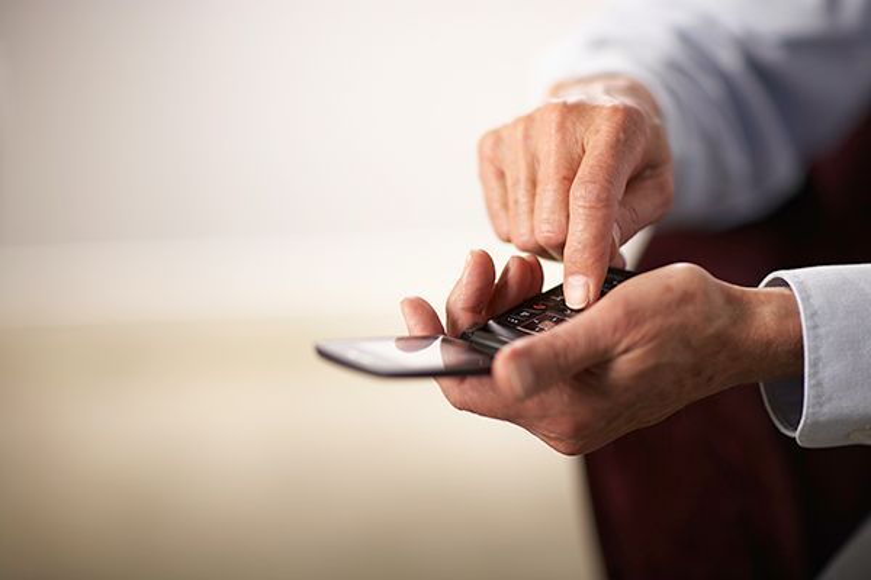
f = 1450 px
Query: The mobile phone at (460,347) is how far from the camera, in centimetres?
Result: Approx. 71.7 centimetres
